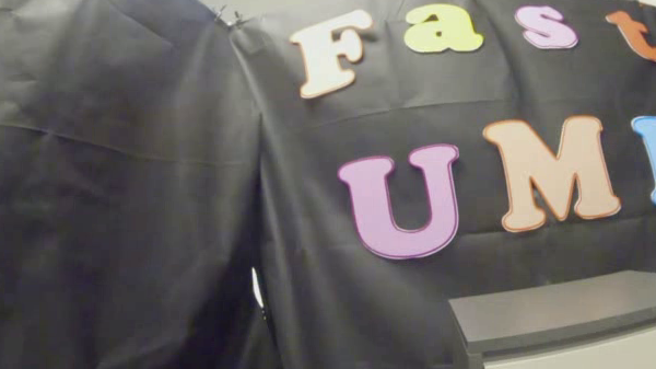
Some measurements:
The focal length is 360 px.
Which object, point (117, 191) or point (384, 177), has more distance to the camera? Use a full sentence.

From the camera's viewpoint, the farther of point (117, 191) and point (384, 177) is point (384, 177).

Find the distance between point (351, 184) and the camera. (in m) Round it. Use a full sentence.

The scene depth at point (351, 184) is 0.93 m.

Estimate the distance between the camera and point (466, 223). (in m) Round it. Use a full sentence.

The camera sees point (466, 223) at a depth of 0.81 m.

At what distance from the camera does point (105, 126) appear in m? Round it. Use a full sentence.

Relative to the camera, point (105, 126) sits at a depth of 0.53 m.

Estimate the camera's range to point (77, 187). (in m) Round it. Use a full sentence.

The distance between the lens and point (77, 187) is 0.45 m.

I need the actual distance from point (466, 223) to point (232, 298), not the on-screen one. (in m) Round it. Use a full sentence.

In the real scene, point (466, 223) and point (232, 298) are separated by 0.58 m, point to point.

What's the depth to point (232, 298) in m? Round it. Use a full sentence.

The camera's distance to point (232, 298) comes out to 0.72 m.

How much distance lies between point (105, 126) and point (384, 177), point to point in m? Round it. Use a full sentence.

The straight-line distance between point (105, 126) and point (384, 177) is 0.65 m.

